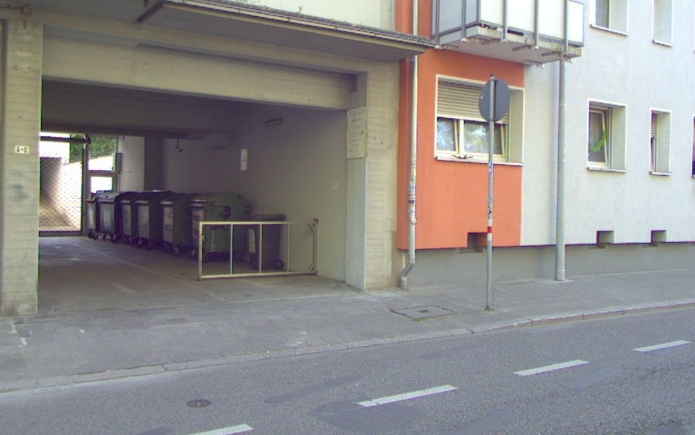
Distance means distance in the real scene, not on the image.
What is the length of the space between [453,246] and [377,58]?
342 centimetres

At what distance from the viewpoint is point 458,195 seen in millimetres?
11080

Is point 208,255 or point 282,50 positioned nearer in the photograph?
point 282,50

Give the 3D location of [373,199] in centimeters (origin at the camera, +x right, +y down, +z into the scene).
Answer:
(39, -28, 1022)

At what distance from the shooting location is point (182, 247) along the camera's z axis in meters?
15.4

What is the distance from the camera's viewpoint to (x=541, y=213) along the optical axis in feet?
40.5

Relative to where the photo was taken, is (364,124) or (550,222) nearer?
(364,124)

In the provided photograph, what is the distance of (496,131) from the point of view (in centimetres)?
1211

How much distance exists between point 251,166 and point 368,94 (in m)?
4.41

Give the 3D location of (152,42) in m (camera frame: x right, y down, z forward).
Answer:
(-2.71, -2.34, 8.53)

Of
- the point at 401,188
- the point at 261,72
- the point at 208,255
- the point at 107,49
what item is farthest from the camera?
the point at 208,255

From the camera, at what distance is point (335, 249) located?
11.0m

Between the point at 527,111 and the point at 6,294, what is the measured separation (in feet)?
30.2

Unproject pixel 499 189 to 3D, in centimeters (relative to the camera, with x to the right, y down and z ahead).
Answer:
(272, -49, 1168)

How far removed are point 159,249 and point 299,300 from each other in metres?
7.04

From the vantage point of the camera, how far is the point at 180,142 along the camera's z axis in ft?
56.4

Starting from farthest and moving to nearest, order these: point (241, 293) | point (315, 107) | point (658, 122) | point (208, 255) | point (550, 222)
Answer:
point (658, 122) > point (208, 255) > point (550, 222) > point (315, 107) > point (241, 293)

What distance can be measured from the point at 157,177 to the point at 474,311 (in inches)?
500

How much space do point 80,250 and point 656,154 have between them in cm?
1312

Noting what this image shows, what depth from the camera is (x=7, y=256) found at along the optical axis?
715cm

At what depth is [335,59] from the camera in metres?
9.73

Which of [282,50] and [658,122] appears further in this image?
[658,122]

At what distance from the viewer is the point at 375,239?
405 inches
